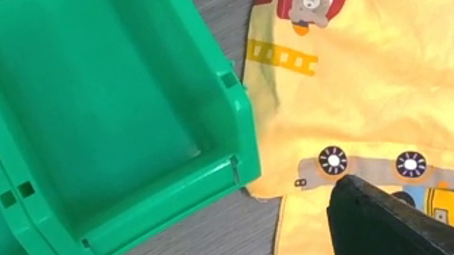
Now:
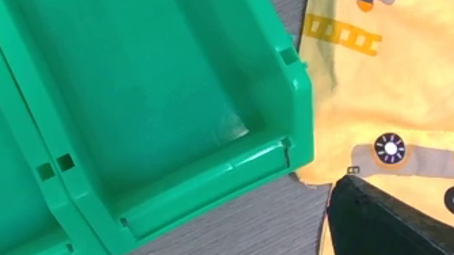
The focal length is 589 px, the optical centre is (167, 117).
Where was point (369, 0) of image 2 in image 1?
[304, 25]
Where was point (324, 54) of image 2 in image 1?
[266, 76]
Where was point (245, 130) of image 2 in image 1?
[198, 151]
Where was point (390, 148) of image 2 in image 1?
[334, 160]
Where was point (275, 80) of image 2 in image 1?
[219, 103]
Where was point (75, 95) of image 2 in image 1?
[35, 126]
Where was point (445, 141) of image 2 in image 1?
[382, 151]
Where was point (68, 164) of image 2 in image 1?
[28, 191]
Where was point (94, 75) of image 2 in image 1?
[52, 106]
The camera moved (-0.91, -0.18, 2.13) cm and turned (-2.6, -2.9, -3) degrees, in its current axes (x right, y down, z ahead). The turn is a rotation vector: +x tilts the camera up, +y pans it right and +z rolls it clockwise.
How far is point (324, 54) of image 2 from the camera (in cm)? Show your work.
Match in image 1: (266, 76)
Lens distortion: small
Corrected for the turn = (266, 76) rotated by (2.6, 2.9, 3) degrees = (300, 55)
Shift in x = 300 - 324 = -24 px
Pixels from centre = 300 - 167 = 133 px
Depth = (focal length · move right - pixels from centre · move ahead) / shift = (589 · (-0.91) - 133 · 2.13) / (-24) = (-535.99 - 283.29) / (-24) = -819.28 / (-24) = 34.1 cm
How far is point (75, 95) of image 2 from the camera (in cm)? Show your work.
Match in image 1: (35, 126)
Lens distortion: small
Corrected for the turn = (35, 126) rotated by (2.6, 2.9, 3) degrees = (66, 93)
Shift in x = 66 - 75 = -9 px, too small to triangulate
Depth ≈ 34.0 cm
